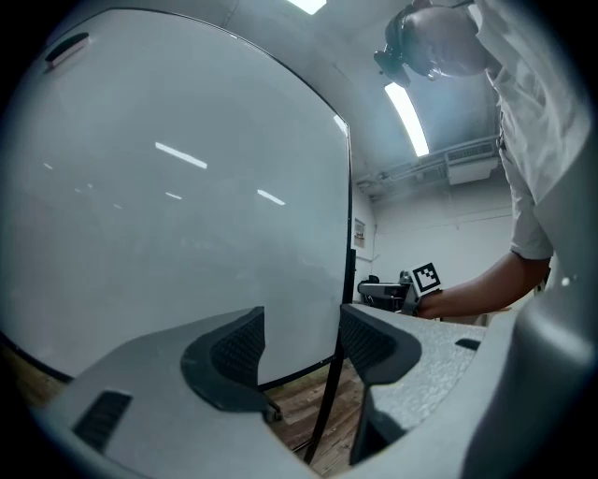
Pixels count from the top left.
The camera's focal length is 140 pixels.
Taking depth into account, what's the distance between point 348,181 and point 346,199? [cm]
Straight line: 8 cm.

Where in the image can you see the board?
177,188

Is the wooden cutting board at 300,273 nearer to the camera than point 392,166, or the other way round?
I can't find the wooden cutting board in this picture.

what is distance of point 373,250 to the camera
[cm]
Looks like 326 cm.

